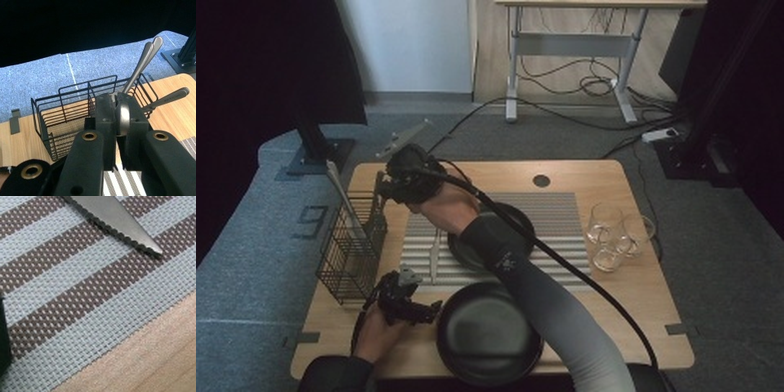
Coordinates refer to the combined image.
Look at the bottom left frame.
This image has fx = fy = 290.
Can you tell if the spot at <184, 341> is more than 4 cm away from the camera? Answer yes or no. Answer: yes
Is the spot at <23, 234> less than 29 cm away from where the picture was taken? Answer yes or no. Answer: yes
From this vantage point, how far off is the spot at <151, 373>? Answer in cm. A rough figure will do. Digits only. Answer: 9
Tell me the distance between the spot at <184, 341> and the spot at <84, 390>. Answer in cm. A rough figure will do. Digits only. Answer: 4
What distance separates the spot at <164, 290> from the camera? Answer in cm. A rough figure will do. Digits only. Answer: 10
